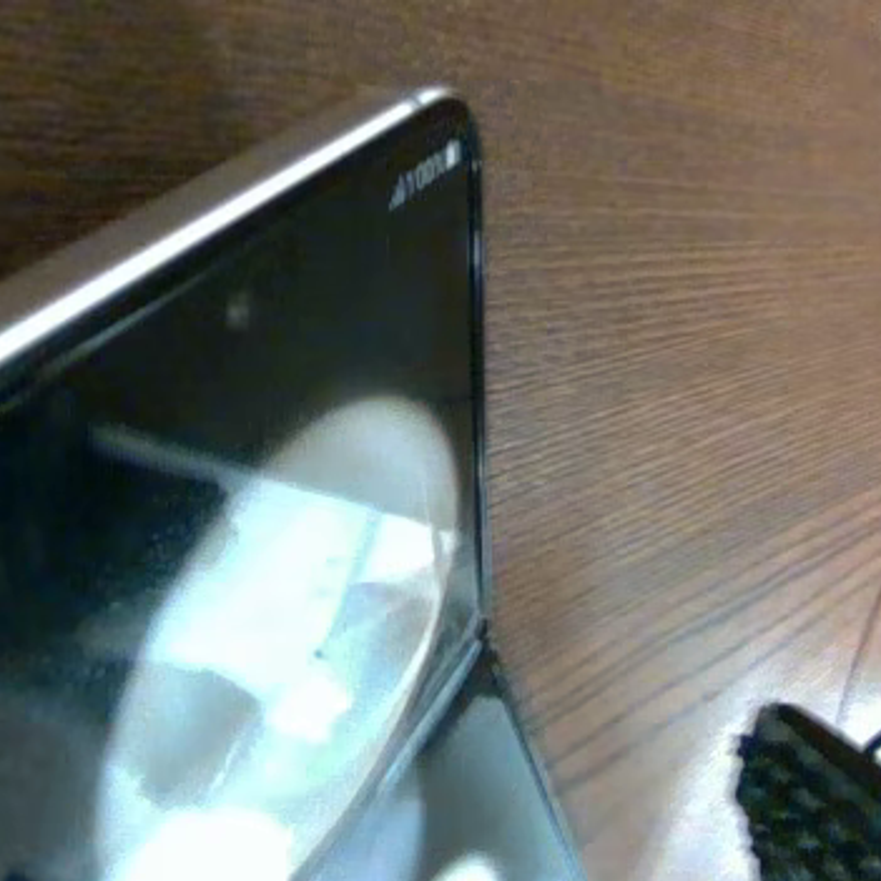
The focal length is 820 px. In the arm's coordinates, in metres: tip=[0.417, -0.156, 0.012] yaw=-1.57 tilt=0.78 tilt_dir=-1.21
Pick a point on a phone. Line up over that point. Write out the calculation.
Phone: at (79, 653)
Where the gripper would land: (321, 657)
Error right in the image ≈ -0.040 m
Error up in the image ≈ 0.022 m
Image right, in the arm's axes = (cos(yaw), sin(yaw)) = (cos(-1.57), sin(-1.57)) = (0.001, -1.000)
Image up, in the arm's axes = (-sin(yaw), cos(yaw)) = (1.000, 0.001)
Move = error right · image right + error up · image up = -0.040 · (0.001, -1.000) + 0.022 · (1.000, 0.001) = (0.022, 0.040) m
New position = tip + move = (0.417, -0.156) + (0.022, 0.040) = (0.439, -0.116) m
Distance to move = √(0.022² + 0.040²) = 0.046 m
Lined up before moving (within 0.02 m)? 0.046 ≥ 0.02, so no
